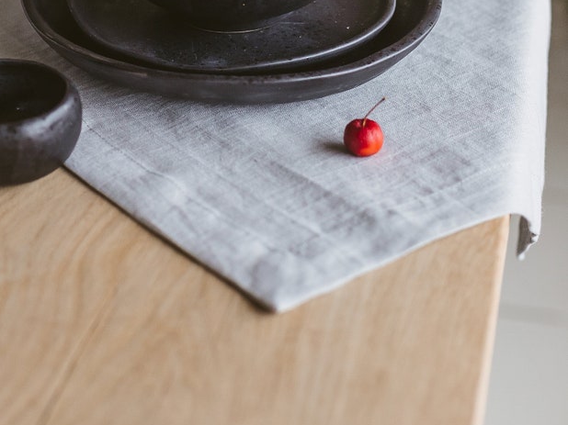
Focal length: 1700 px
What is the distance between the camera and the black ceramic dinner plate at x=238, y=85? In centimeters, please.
About 93.6 centimeters.
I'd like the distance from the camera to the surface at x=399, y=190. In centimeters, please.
90.6 centimeters or so.
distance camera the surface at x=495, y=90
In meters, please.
I'd say 0.984 meters.
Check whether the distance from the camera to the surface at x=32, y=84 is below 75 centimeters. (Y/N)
N
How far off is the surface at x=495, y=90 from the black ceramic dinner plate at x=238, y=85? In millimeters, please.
I'd say 158 millimeters.
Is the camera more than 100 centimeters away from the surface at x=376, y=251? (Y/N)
N
